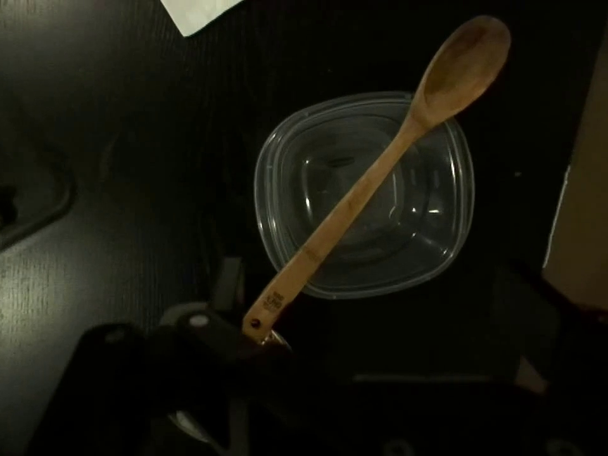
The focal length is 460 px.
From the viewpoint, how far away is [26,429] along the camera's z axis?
450 mm

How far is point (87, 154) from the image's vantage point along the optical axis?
1.334ft

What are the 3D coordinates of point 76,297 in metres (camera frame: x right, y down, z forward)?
(-0.216, 0.066, 0.430)

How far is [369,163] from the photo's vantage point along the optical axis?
0.447 m

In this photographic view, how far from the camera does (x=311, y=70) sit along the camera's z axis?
423mm

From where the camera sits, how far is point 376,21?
42.4 centimetres

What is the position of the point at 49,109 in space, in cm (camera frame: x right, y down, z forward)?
(-22.2, -10.4, 39.5)

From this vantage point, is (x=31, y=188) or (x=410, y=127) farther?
(x=31, y=188)

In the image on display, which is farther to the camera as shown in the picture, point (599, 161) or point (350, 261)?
point (599, 161)

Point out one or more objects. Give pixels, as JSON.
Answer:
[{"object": "clear container", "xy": [432, 253]}]

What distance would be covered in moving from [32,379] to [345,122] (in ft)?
1.278

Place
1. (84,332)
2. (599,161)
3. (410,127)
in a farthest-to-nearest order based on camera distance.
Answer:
1. (599,161)
2. (84,332)
3. (410,127)

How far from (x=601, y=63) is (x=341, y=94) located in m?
0.257

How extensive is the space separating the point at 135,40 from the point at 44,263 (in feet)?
0.716

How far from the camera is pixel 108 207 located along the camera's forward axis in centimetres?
41.9

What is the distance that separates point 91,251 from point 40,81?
154 millimetres

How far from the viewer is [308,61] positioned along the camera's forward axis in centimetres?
42.1

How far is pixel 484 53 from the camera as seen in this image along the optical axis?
34.6 cm
